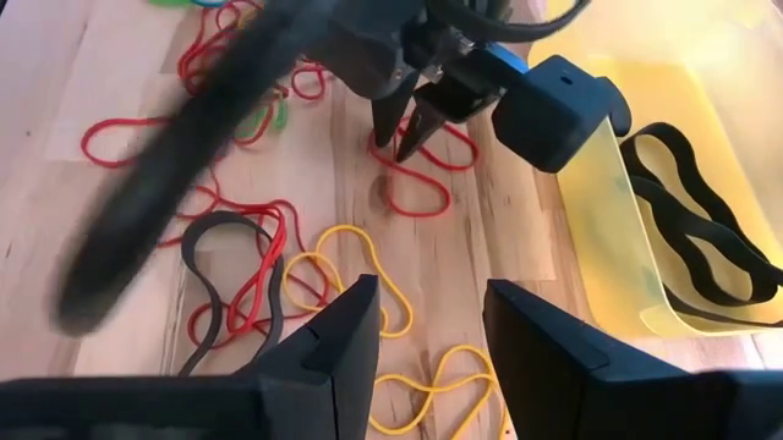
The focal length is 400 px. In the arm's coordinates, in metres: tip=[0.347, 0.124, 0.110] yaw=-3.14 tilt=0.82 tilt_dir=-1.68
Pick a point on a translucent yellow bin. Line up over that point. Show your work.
Translucent yellow bin: pixel (689, 54)
Going straight down, the gripper lands at: (394, 348)
Gap right in the image ≈ 0.261 m
Gap up in the image ≈ 0.255 m
Image right, in the arm's axes = (cos(yaw), sin(yaw)) = (cos(-3.14), sin(-3.14)) = (-1.000, -0.002)
Image up, in the arm's axes = (-sin(yaw), cos(yaw)) = (0.002, -1.000)
Move = gap right × image right + gap up × image up = 0.261 × (-1.000, -0.002) + 0.255 × (0.002, -1.000) = (-0.260, -0.256) m
Target = tip + move = (0.347, 0.124) + (-0.260, -0.256) = (0.087, -0.132) m
Length of the move = √((-0.260)² + (-0.256)²) = 0.365 m
Lined up to begin with (within 0.02 m)? 0.365 ≥ 0.02, so no
